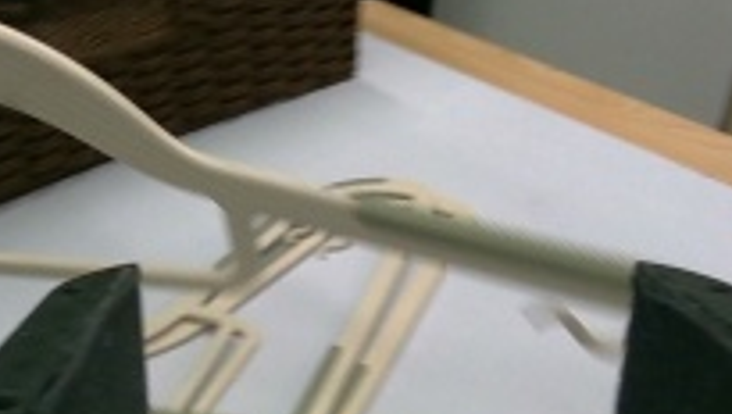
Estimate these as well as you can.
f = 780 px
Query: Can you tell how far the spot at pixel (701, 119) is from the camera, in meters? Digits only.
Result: 1.538
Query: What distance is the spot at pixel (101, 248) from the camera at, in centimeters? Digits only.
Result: 39.0
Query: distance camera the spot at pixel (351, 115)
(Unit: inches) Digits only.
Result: 20.2
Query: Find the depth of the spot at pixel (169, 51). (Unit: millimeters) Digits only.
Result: 448
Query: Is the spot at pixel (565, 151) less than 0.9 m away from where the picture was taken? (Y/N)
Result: Y
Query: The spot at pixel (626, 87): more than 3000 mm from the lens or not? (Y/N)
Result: N
